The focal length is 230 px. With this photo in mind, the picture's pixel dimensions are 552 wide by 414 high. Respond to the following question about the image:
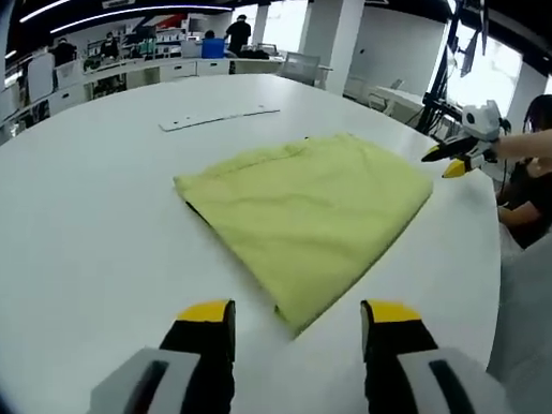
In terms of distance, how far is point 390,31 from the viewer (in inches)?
130.75

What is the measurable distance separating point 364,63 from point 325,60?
1.278 m

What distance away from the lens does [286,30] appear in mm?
4359

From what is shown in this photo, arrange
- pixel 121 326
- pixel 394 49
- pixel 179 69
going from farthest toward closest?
pixel 394 49, pixel 179 69, pixel 121 326

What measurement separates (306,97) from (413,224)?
2.038 ft

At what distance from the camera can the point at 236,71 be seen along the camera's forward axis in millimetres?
2421

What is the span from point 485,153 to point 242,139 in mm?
464

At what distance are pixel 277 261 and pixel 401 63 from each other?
524.7cm

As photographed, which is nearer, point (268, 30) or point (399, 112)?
point (399, 112)

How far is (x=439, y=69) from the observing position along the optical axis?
0.651 meters

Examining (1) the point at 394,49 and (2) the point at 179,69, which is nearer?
(2) the point at 179,69

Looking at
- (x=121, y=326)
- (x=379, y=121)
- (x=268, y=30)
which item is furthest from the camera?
(x=268, y=30)

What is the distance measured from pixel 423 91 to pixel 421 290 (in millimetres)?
5024

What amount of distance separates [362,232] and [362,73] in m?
5.376

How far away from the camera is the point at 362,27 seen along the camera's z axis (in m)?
3.678

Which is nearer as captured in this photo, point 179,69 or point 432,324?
point 432,324

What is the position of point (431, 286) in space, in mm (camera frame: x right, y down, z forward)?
(155, 82, 178)

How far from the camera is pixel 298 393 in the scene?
108mm

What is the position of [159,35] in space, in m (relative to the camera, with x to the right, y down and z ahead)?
(-2.977, -4.117, 3.771)

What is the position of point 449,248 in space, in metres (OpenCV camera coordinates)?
(0.221, 0.054, 0.223)

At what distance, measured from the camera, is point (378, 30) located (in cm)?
347.7

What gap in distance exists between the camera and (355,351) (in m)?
0.132

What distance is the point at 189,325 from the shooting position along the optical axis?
0.278 feet
